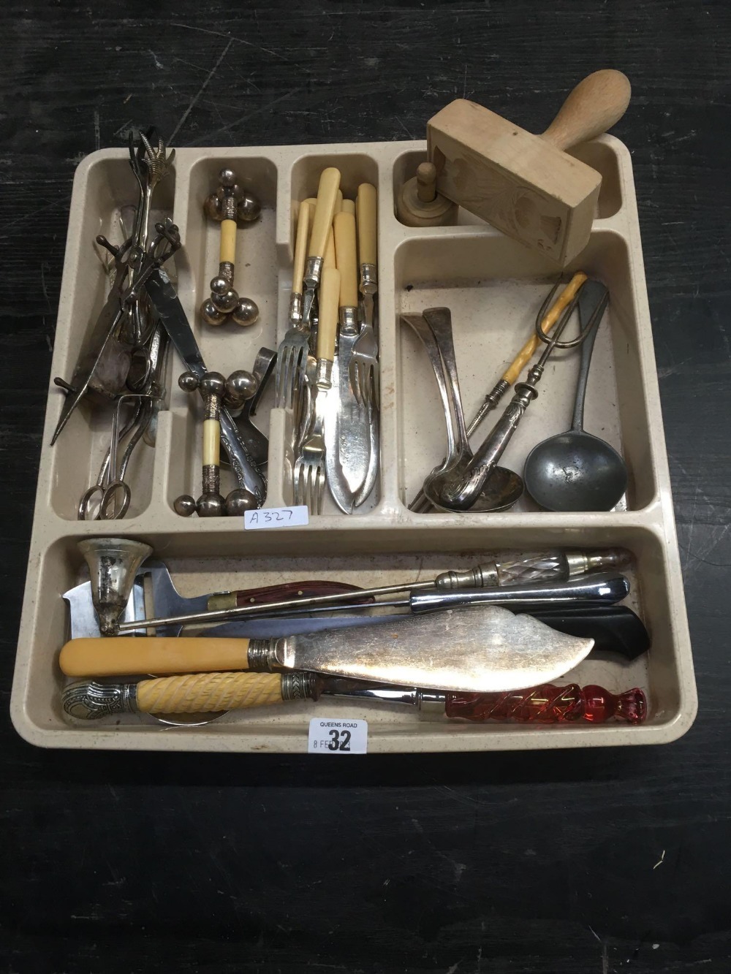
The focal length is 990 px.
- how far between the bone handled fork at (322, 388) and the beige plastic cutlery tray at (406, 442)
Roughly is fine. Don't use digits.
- seven centimetres
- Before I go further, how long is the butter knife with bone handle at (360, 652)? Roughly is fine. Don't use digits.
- thirty centimetres
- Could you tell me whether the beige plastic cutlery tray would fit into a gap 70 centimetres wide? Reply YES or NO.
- YES
